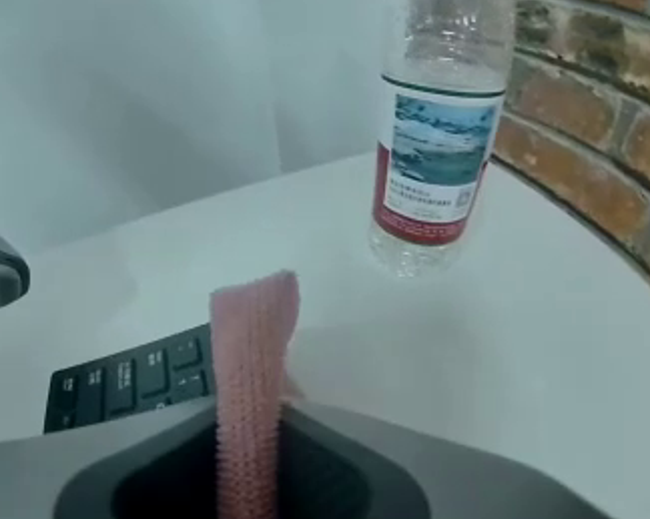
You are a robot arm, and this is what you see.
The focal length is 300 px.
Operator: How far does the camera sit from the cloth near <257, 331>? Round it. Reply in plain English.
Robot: About 4 inches from the camera.
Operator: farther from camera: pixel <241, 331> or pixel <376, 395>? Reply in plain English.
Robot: pixel <376, 395>
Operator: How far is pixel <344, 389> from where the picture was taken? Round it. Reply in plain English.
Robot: Somewhere near 6 inches.
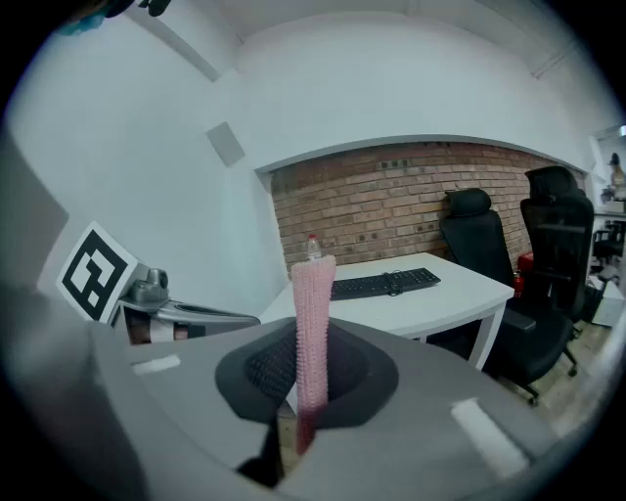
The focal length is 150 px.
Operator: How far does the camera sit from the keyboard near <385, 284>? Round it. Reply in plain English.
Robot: About 19 inches from the camera.
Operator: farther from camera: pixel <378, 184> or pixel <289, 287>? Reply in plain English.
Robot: pixel <378, 184>
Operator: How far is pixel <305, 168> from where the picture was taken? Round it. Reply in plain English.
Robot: Somewhere near 34 inches.
